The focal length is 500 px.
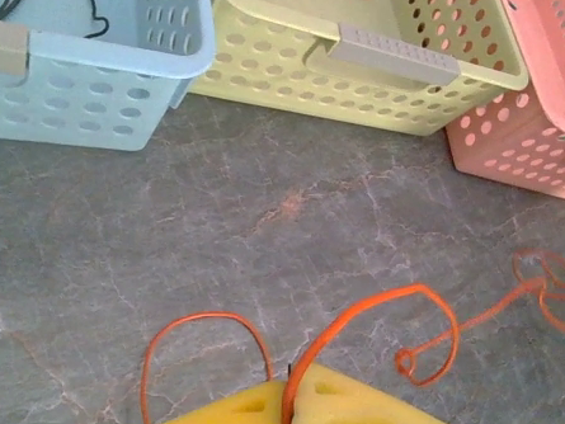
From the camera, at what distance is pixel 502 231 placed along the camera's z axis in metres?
0.367

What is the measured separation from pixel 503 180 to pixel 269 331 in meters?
0.236

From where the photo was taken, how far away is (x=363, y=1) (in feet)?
1.304

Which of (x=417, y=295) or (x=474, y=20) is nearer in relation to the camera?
(x=417, y=295)

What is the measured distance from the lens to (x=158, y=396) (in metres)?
0.213

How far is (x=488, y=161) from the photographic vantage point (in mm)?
353

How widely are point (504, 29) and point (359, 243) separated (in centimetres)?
16.9

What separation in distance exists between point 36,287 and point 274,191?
0.133 m

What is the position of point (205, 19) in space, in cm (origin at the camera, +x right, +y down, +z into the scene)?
(-3.1, -7.6, 19.6)

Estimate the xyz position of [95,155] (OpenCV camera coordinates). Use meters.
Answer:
(-0.091, -0.028, 0.243)

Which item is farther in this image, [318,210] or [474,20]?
[474,20]

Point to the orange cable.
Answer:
[390,298]

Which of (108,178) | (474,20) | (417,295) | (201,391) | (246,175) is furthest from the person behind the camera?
(474,20)

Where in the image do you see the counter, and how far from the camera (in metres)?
[73,245], 0.221 metres

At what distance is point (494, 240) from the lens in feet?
1.178

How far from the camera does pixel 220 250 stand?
0.254m

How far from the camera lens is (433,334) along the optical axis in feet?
0.974

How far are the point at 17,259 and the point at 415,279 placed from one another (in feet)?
0.718

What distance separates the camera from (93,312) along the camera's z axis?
21.4cm
